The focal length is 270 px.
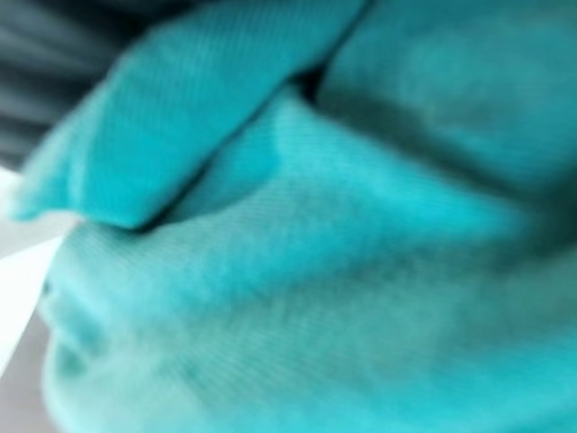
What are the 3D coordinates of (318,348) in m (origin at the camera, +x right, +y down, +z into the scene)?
(0.006, 0.019, 0.042)

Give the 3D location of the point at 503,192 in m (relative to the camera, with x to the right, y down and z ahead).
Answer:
(0.032, -0.005, 0.040)

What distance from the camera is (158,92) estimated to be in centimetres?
4.5

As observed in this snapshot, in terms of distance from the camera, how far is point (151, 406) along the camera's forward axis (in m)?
0.048

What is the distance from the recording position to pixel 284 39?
0.145 ft

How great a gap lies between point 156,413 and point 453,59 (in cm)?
7.7

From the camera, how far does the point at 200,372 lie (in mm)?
46

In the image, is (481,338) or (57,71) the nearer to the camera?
(481,338)

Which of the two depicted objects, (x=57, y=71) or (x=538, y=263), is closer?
(x=538, y=263)

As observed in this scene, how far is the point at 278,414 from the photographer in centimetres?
4.0

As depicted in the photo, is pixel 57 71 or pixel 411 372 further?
pixel 57 71

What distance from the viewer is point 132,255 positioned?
0.169 feet

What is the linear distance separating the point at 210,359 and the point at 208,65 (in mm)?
48

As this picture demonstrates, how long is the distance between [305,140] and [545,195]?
0.037 metres

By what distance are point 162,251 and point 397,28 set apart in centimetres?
5.7

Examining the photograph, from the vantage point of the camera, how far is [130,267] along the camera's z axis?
5.1 centimetres

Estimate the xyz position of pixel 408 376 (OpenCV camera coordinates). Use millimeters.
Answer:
(17, 20, 37)

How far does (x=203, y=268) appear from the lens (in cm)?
4.7

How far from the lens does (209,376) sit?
0.045 metres

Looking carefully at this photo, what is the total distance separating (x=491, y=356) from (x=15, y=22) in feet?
0.359

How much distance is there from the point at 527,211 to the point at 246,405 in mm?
51
